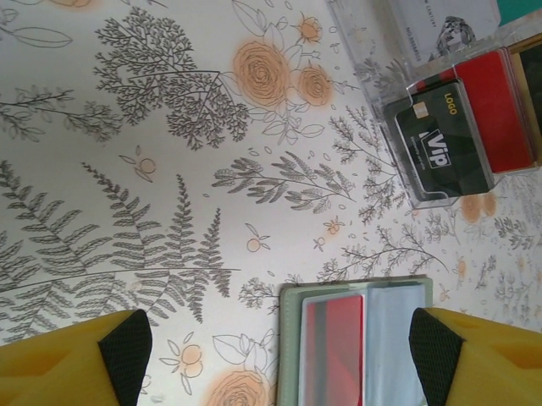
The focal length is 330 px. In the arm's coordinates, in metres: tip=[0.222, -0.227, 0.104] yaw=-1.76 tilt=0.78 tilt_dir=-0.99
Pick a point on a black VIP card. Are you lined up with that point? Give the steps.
Black VIP card: at (445, 144)
Where the gripper would land if lowered straight down: (176, 281)
Offset right in the picture ≈ 0.188 m
Offset up in the picture ≈ 0.084 m
Picture right, in the arm's axes = (cos(yaw), sin(yaw)) = (cos(-1.76), sin(-1.76)) = (-0.188, -0.982)
Picture up, in the arm's axes = (-sin(yaw), cos(yaw)) = (0.982, -0.188)
Move = offset right × picture right + offset up × picture up = 0.188 × (-0.188, -0.982) + 0.084 × (0.982, -0.188) = (0.047, -0.200) m
Goal = tip + move = (0.222, -0.227) + (0.047, -0.200) = (0.269, -0.427) m
Distance to move = √(0.047² + (-0.200)²) = 0.205 m
Lined up (within 0.02 m)? 0.205 ≥ 0.02, so no
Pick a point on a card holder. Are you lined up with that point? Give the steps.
Card holder: at (292, 347)
Where the gripper would land if lowered straight down: (176, 281)
Offset right in the picture ≈ 0.068 m
Offset up in the picture ≈ -0.047 m
Picture right, in the arm's axes = (cos(yaw), sin(yaw)) = (cos(-1.76), sin(-1.76)) = (-0.188, -0.982)
Picture up, in the arm's axes = (-sin(yaw), cos(yaw)) = (0.982, -0.188)
Move = offset right × picture right + offset up × picture up = 0.068 × (-0.188, -0.982) + (-0.047) × (0.982, -0.188) = (-0.059, -0.058) m
Goal = tip + move = (0.222, -0.227) + (-0.059, -0.058) = (0.163, -0.285) m
Distance to move = √((-0.059)² + (-0.058)²) = 0.083 m
Lined up (within 0.02 m)? 0.083 ≥ 0.02, so no
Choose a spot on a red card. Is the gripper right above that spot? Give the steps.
Red card: at (334, 347)
Where the gripper would land if lowered straight down: (176, 281)
Offset right in the picture ≈ 0.101 m
Offset up in the picture ≈ -0.054 m
Picture right, in the arm's axes = (cos(yaw), sin(yaw)) = (cos(-1.76), sin(-1.76)) = (-0.188, -0.982)
Picture up, in the arm's axes = (-sin(yaw), cos(yaw)) = (0.982, -0.188)
Move = offset right × picture right + offset up × picture up = 0.101 × (-0.188, -0.982) + (-0.054) × (0.982, -0.188) = (-0.072, -0.089) m
Goal = tip + move = (0.222, -0.227) + (-0.072, -0.089) = (0.150, -0.316) m
Distance to move = √((-0.072)² + (-0.089)²) = 0.114 m
Lined up (within 0.02 m)? 0.114 ≥ 0.02, so no
